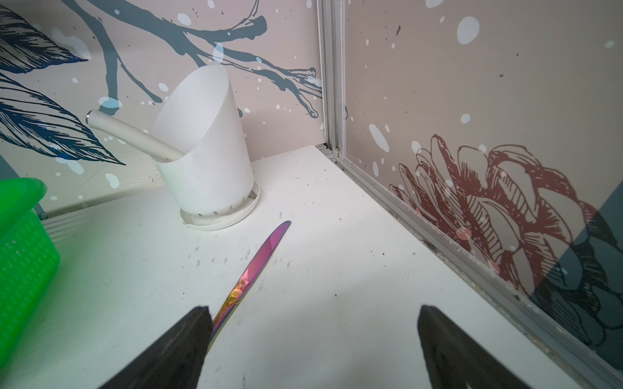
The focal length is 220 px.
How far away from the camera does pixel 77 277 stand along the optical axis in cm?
25.9

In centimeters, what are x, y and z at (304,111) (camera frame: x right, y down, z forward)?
(-1.8, -18.7, 53.5)

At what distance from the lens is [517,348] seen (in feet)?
0.568

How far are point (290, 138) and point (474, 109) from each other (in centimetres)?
38.6

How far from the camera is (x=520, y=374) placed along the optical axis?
0.524 feet

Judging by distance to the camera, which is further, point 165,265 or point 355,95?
point 355,95

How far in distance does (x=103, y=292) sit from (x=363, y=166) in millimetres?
449

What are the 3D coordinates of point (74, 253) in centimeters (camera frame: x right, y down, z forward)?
(-31.6, 7.6, 29.0)

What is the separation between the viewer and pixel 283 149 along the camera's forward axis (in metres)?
0.548

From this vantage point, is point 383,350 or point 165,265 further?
point 165,265

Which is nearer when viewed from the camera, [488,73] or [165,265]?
[488,73]

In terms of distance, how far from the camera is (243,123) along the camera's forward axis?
48.8 centimetres

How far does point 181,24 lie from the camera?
1.247 feet

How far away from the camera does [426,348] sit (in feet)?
0.284

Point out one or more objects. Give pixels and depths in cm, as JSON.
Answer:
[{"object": "knife", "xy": [260, 259], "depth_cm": 26.1}, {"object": "white holder", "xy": [205, 162], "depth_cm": 26.0}]

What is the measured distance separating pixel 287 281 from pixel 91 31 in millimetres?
464

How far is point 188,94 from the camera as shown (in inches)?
12.02

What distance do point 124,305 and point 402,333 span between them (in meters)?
0.276
